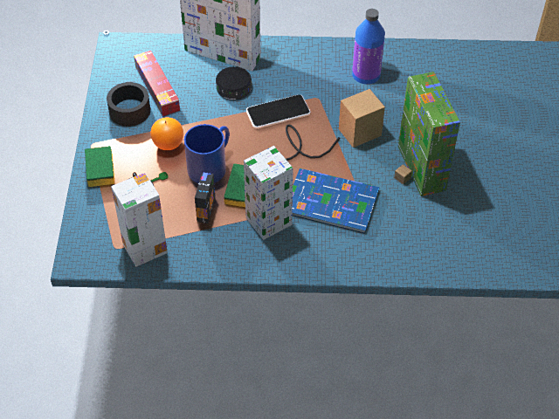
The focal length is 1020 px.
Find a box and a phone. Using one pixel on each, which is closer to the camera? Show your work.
Box: pixel (428, 133), depth ≈ 210.9 cm
Phone: pixel (278, 111), depth ≈ 239.5 cm
Comparison: 210.9 < 239.5
Closer to the camera: box
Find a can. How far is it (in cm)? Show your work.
Position in the image: (233, 83)
Opposite edges: (216, 82), (251, 82)
Size in the image = 251 - 216 = 35 px
True size ≈ 8.3 cm
Distance from the camera = focal length · true size / size in the image = 1020 · 8.3 / 35 = 241.9 cm
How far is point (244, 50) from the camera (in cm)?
244.2
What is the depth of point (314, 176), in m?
2.269
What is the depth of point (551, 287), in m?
2.105
